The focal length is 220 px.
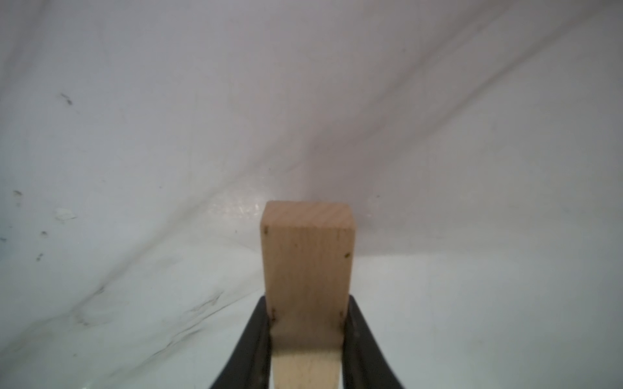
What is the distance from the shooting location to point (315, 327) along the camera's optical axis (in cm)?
7.5

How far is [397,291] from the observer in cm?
11.9

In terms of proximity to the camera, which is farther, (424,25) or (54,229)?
(54,229)

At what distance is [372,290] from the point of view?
0.120 m

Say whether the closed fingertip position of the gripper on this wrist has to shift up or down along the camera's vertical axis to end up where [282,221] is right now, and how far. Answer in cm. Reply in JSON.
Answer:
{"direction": "up", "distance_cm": 4.1}

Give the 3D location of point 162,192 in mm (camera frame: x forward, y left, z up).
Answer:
(104, 68, -3)

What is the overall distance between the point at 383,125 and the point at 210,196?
83 mm

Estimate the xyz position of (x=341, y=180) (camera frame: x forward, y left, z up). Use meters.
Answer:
(0.097, -0.017, 0.003)

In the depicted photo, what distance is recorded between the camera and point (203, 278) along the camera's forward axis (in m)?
0.124

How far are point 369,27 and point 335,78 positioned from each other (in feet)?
0.059

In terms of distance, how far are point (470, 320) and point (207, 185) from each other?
15.8cm

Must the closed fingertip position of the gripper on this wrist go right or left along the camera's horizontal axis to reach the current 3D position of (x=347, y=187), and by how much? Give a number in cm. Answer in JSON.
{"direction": "right", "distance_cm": 1.9}

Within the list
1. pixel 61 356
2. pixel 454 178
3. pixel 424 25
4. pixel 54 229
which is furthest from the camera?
pixel 61 356

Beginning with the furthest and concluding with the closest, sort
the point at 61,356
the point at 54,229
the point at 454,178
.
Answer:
the point at 61,356 > the point at 54,229 > the point at 454,178

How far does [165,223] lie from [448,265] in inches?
5.72

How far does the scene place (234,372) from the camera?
6.1cm

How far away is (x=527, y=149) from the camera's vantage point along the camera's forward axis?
0.286 feet

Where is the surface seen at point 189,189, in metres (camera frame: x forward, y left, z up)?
(0.103, 0.054, -0.001)

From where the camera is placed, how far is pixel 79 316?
14.4 centimetres

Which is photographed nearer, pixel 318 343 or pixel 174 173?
pixel 318 343

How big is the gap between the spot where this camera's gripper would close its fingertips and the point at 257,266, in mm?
37

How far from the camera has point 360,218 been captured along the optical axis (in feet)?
0.342

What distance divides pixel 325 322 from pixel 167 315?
0.388ft

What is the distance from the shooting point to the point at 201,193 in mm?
103

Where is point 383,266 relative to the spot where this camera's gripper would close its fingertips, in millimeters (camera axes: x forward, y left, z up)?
(19, -41, 12)

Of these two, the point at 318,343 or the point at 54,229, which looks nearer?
the point at 318,343

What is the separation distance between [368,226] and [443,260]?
1.68 inches
